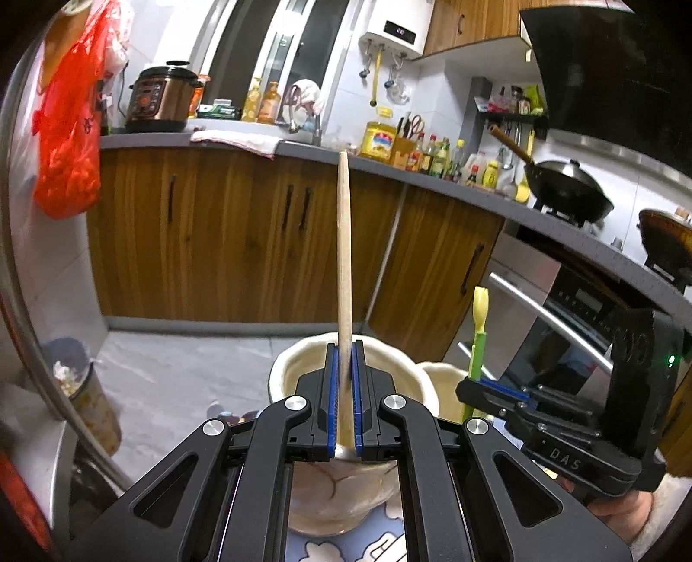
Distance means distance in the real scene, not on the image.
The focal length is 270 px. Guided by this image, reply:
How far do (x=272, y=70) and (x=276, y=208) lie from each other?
1019 millimetres

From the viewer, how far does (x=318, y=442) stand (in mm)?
67

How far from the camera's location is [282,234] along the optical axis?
2.983 ft

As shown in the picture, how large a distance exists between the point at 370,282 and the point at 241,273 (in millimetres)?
536

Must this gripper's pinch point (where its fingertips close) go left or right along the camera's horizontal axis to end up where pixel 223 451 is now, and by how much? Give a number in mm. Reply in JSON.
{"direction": "left", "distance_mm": 35}

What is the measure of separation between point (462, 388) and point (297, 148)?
32.14 inches

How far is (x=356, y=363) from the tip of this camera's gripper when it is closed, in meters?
0.026

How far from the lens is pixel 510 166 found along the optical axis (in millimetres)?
1020

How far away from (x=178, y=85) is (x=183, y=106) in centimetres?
10.1

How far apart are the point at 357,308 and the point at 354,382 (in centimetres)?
110.7

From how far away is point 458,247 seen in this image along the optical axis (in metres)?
0.732

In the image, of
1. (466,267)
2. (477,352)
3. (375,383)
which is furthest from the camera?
(466,267)

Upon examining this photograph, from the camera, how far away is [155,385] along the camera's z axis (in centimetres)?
70.4

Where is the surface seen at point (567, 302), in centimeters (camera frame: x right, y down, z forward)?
(46.9, 3.6, 42.0)

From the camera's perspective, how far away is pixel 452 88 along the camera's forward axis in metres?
1.100

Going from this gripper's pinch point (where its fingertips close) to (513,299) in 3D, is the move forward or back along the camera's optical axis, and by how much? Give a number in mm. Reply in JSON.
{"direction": "forward", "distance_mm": 425}

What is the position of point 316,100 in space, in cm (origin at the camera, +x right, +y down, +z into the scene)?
(-13.8, -86.0, 101.6)

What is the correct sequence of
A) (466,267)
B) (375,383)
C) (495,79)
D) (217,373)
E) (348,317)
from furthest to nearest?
(495,79) > (217,373) > (466,267) > (348,317) > (375,383)

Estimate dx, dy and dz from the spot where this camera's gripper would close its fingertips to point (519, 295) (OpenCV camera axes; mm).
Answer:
(382, -13, 370)

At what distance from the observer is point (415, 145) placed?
1.202 m

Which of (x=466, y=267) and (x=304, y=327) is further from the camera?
(x=304, y=327)

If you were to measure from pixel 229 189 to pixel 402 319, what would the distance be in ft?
2.522

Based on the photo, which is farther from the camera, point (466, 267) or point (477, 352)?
point (466, 267)

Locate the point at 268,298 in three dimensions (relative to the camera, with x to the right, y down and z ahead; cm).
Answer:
(-30.6, 5.3, 101.8)

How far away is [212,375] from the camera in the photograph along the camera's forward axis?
852 millimetres

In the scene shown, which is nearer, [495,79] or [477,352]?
[477,352]

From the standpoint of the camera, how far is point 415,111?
1272 millimetres
